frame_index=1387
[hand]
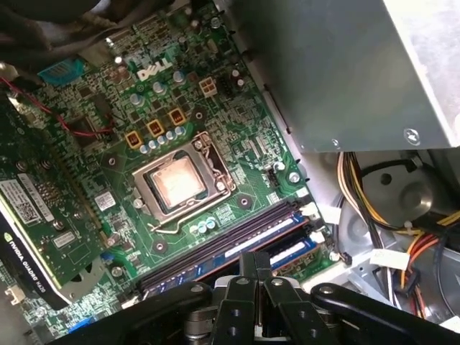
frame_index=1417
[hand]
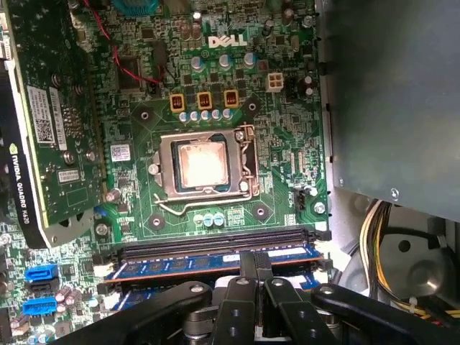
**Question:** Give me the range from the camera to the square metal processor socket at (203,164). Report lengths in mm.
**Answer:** 196 millimeters

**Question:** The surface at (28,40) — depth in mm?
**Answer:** 130 millimeters

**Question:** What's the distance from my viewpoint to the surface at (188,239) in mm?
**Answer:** 200 millimeters

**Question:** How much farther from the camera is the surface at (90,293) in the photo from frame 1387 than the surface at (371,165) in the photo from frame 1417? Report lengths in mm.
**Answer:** 61 millimeters

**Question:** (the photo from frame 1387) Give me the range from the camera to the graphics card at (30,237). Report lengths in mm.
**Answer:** 147 millimeters

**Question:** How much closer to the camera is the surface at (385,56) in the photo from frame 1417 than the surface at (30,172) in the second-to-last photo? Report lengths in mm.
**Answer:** 32 millimeters

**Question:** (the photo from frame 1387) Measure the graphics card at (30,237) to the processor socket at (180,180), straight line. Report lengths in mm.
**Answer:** 99 millimeters

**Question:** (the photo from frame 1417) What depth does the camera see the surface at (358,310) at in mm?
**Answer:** 94 millimeters

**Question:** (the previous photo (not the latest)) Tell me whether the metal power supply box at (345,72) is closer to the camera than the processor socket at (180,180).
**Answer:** Yes

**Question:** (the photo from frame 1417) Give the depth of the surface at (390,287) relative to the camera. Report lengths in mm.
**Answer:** 227 millimeters

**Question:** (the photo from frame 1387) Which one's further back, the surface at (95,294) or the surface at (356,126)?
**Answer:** The surface at (95,294)

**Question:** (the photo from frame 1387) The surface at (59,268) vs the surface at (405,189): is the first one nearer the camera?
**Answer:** Yes

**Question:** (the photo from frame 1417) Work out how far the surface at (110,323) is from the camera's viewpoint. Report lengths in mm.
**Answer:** 83 millimeters

